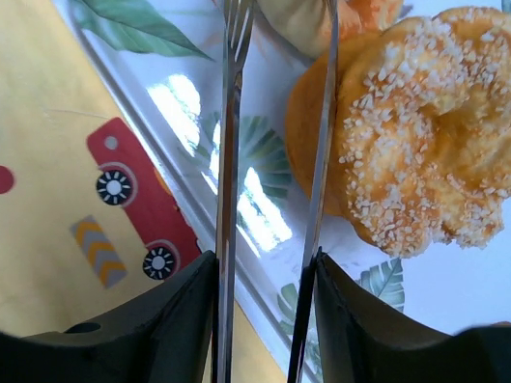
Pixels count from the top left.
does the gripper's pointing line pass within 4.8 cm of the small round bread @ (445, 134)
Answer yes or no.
no
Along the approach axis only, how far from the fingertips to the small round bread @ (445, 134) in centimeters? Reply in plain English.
Projected onto the approach axis, the distance from the fingertips to the small round bread @ (445, 134) comes to 6.0 cm.
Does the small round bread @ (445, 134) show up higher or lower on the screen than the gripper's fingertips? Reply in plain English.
In the image, the small round bread @ (445, 134) appears higher than the gripper's fingertips.
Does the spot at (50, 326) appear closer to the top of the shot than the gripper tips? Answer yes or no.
No.
